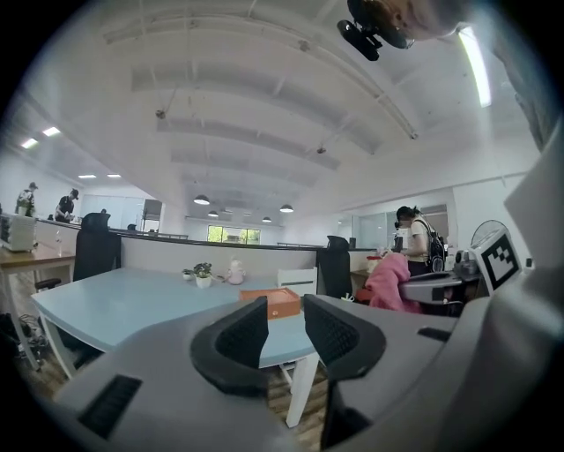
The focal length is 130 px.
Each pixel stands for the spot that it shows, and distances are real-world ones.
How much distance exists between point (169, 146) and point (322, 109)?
14.538 feet

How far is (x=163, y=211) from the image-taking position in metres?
4.179

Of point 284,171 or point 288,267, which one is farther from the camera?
point 284,171

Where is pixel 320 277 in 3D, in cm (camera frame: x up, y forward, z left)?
(-46.5, 113.7, -34.1)

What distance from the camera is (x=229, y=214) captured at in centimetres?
615.2

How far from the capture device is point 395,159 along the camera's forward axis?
2449 millimetres

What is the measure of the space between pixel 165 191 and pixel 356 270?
241.67 inches

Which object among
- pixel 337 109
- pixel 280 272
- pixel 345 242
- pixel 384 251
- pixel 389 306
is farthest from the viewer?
pixel 337 109

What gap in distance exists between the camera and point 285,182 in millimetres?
5071

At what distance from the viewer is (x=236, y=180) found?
16.328 ft

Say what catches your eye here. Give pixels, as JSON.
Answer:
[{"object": "box", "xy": [270, 302]}]

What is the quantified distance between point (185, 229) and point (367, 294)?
6713 mm

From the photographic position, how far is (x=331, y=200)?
4.294 metres

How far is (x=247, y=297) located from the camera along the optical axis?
0.510 m

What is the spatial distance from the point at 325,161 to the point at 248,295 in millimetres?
4373

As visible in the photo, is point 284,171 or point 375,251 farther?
point 284,171

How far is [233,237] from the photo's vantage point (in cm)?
577.8

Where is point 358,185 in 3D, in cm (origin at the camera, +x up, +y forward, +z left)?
(116.9, 340.9, -215.8)
